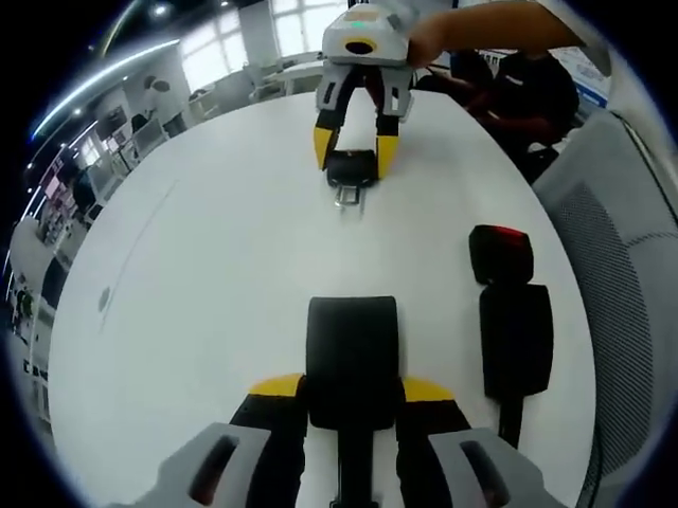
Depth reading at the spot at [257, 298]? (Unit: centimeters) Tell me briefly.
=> 15.9 cm.
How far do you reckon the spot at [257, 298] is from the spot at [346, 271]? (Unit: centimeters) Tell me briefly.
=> Roughly 7.1 cm in a straight line.
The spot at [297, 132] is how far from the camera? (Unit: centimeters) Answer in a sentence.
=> It's 30.4 cm away.
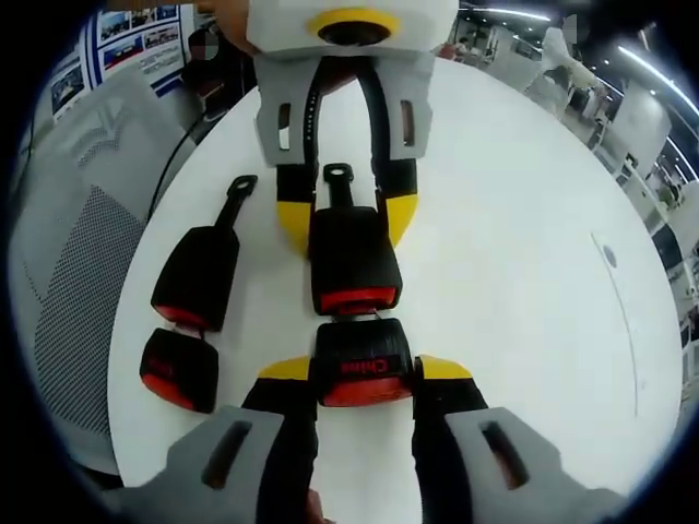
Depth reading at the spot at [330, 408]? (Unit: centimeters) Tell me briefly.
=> 11.6 cm.
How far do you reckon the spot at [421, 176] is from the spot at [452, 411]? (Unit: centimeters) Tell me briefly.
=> Roughly 21.5 cm in a straight line.
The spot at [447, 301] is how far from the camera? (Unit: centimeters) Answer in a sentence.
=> It's 15.9 cm away.
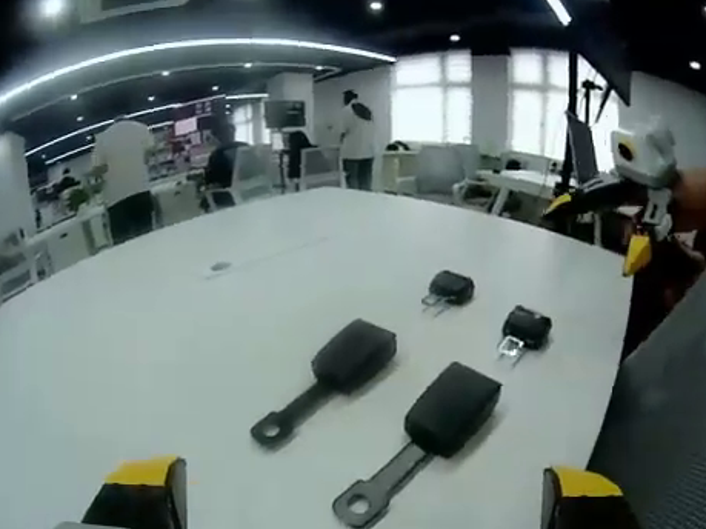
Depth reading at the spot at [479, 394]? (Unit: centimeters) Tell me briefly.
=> 22.6 cm.
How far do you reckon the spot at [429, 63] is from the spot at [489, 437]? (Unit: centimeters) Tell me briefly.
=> Roughly 537.4 cm in a straight line.
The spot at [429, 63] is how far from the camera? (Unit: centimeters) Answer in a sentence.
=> It's 430.8 cm away.
